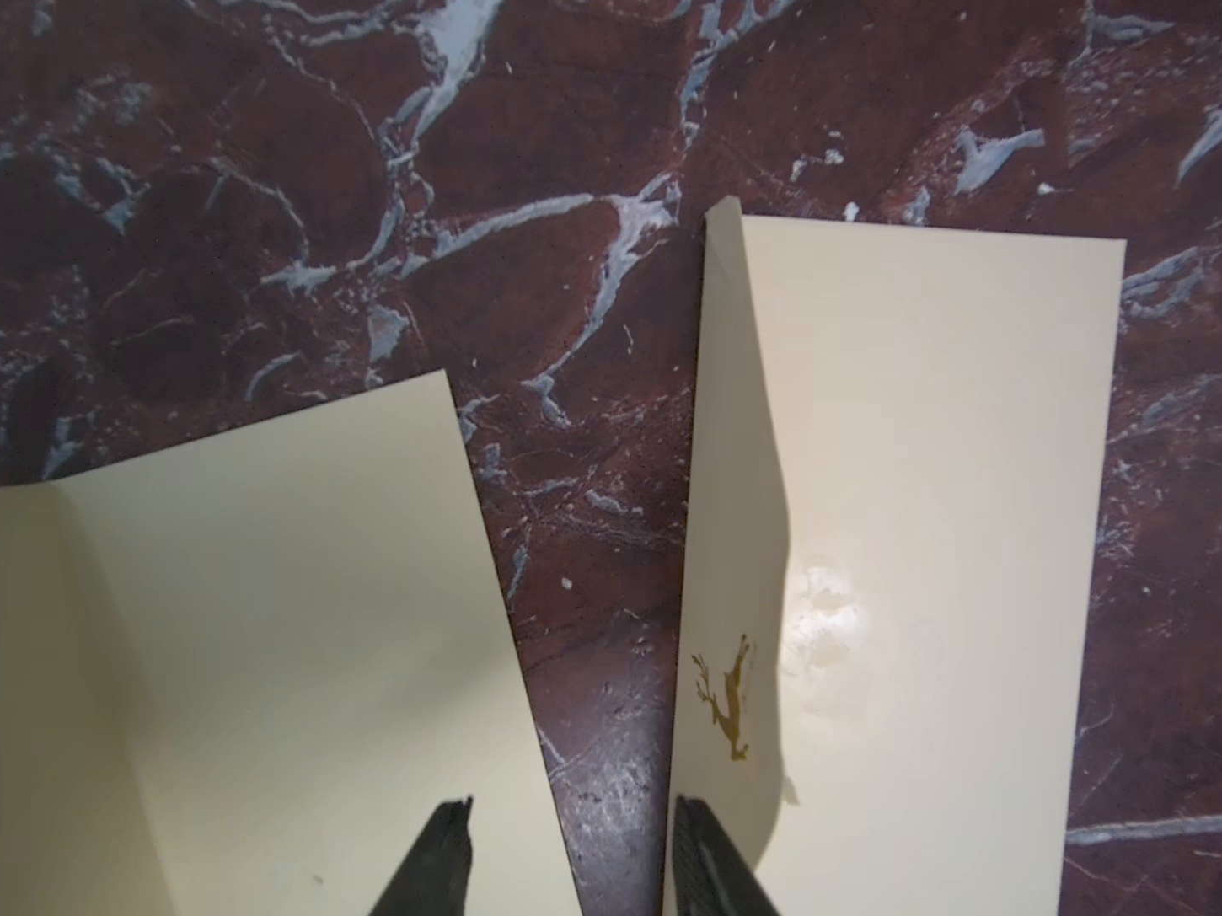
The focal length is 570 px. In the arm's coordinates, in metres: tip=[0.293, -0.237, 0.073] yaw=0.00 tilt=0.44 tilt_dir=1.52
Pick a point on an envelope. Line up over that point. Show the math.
Envelope: at (247, 668)
Going straight down, the gripper lands at: (564, 694)
Gap right in the picture: about -0.087 m
Gap up in the picture: about 0.008 m
Picture right, in the arm's axes = (cos(yaw), sin(yaw)) = (cos(0.00), sin(0.00)) = (1.000, 0.000)
Picture up, in the arm's axes = (-sin(yaw), cos(yaw)) = (0.000, 1.000)
Move = gap right * picture right + gap up * picture up = -0.087 * (1.000, 0.000) + 0.008 * (0.000, 1.000) = (-0.087, 0.008) m
New position = tip + move = (0.293, -0.237) + (-0.087, 0.008) = (0.206, -0.229) m
Length of the move = sqrt((-0.087)^2 + 0.008^2) = 0.087 m
Lined up before moving (within 0.02 m)? 0.087 >= 0.02, so no
